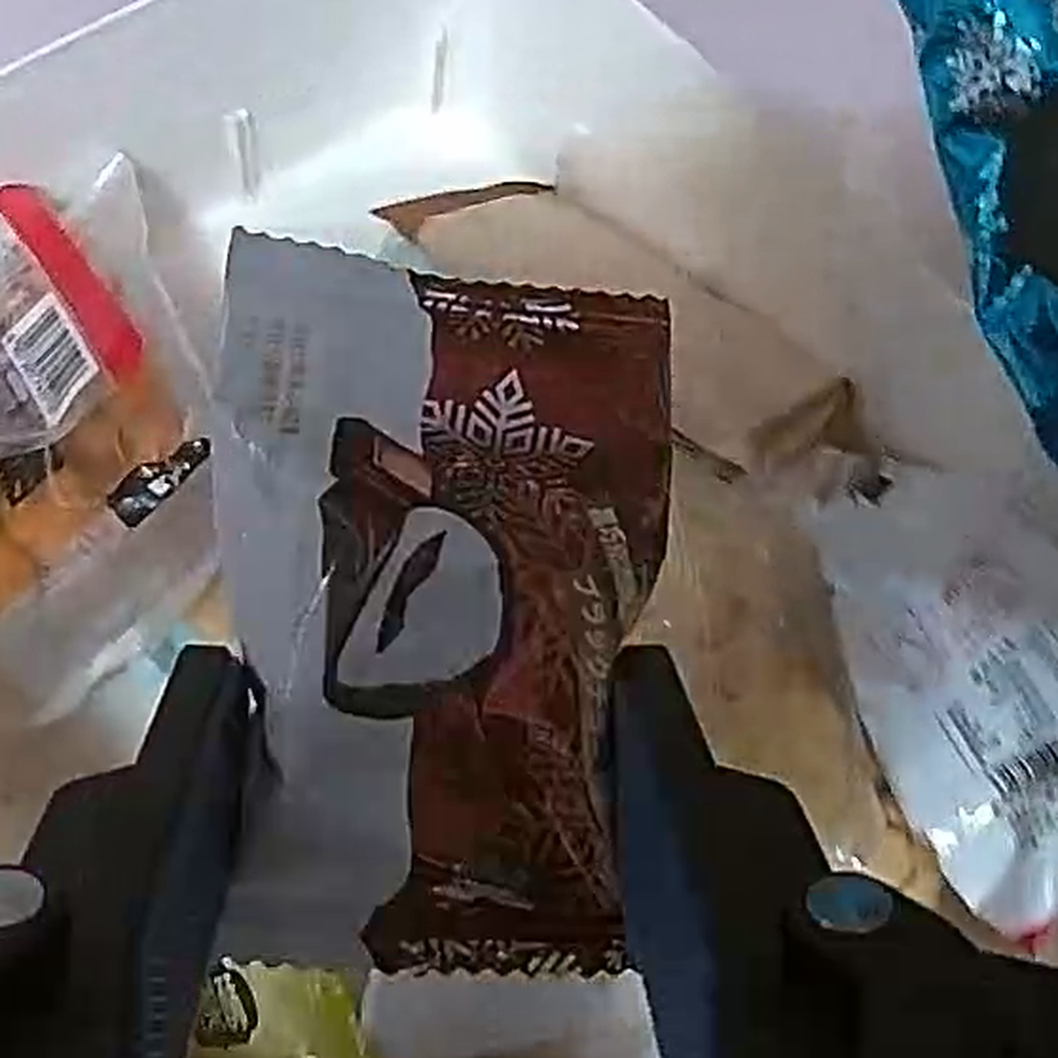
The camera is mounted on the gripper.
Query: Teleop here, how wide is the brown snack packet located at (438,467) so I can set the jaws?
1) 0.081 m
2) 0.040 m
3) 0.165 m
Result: 2
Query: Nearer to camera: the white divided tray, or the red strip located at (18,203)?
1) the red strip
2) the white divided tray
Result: 1
